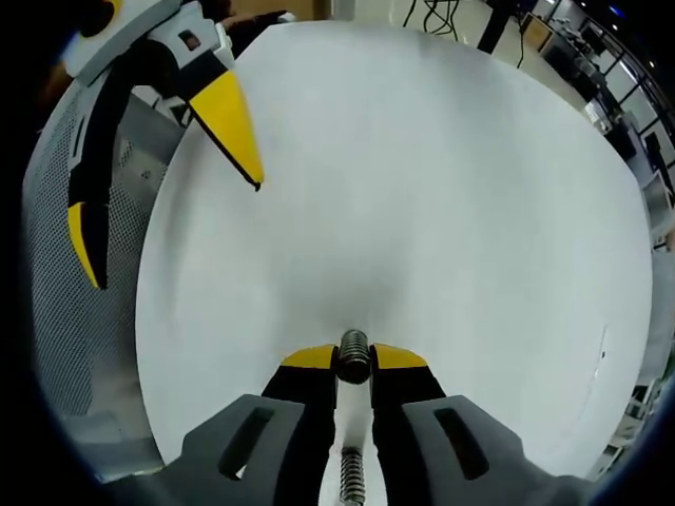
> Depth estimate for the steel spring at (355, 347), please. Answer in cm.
That's 11.0 centimetres.
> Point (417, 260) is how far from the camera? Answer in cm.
Roughly 14.5 centimetres from the viewpoint.
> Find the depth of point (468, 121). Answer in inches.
Maybe 6.8 inches.
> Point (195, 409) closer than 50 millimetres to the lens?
no
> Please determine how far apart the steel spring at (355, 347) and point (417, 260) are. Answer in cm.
They're about 7.0 centimetres apart.
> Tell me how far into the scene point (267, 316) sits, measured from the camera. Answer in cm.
Looks like 13.7 centimetres.
